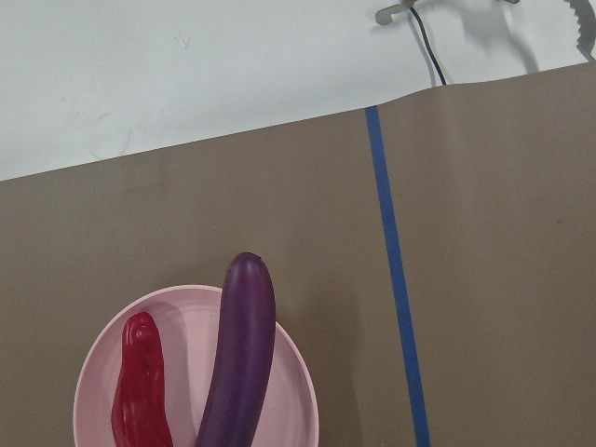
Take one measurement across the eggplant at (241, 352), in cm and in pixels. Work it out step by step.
Actual size ≈ 3.8 cm
Opposite edges: (216, 348), (272, 358)
Apparent size = √((272 - 216)² + (358 - 348)²) = 57 px
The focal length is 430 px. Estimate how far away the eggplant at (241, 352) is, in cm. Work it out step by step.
Distance from the camera = focal length × actual size / apparent size = 430 × 3.8 / 57 = 28.7 cm
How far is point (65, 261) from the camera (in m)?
0.403
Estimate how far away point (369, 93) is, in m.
0.453
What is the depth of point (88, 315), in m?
0.390
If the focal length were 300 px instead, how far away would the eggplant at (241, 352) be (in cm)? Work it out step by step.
Distance from the camera = focal length × actual size / apparent size = 300 × 3.8 / 57 = 20.0 cm
